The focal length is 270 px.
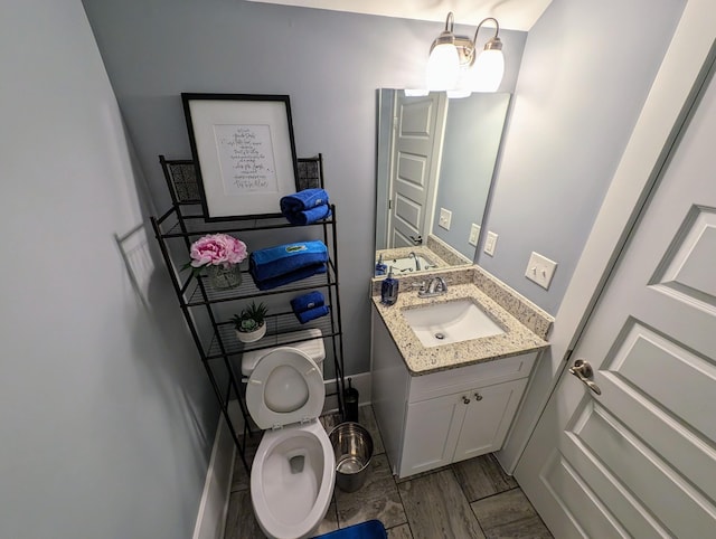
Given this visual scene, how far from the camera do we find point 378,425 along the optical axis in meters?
1.73

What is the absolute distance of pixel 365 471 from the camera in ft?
4.47

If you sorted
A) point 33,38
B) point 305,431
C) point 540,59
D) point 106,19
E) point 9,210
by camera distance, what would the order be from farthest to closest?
1. point 305,431
2. point 540,59
3. point 106,19
4. point 33,38
5. point 9,210

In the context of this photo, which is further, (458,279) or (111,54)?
(458,279)

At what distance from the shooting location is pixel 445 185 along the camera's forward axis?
1405 mm

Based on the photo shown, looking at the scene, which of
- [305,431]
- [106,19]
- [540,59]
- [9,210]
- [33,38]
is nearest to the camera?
[9,210]

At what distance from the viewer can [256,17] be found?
92 centimetres

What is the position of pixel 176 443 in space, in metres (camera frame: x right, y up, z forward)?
(-0.69, -0.66, 1.03)

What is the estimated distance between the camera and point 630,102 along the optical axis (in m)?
0.80

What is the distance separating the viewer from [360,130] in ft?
3.78

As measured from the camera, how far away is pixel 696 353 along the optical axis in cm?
72

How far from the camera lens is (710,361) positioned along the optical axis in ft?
2.28

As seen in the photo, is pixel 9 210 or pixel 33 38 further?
pixel 33 38

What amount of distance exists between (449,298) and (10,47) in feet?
5.34

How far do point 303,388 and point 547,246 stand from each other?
124cm

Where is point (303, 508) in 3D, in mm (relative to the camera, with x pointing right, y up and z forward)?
(-231, -1018, 1163)

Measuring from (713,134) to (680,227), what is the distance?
0.22m

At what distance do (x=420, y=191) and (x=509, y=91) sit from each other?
0.55 meters

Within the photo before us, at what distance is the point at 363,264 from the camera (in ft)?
4.71

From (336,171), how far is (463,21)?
28.9 inches

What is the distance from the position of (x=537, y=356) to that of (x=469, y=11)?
4.56 feet

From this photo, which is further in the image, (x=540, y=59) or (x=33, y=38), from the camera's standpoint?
(x=540, y=59)

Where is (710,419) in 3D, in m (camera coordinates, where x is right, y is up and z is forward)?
(0.91, -0.39, 0.71)
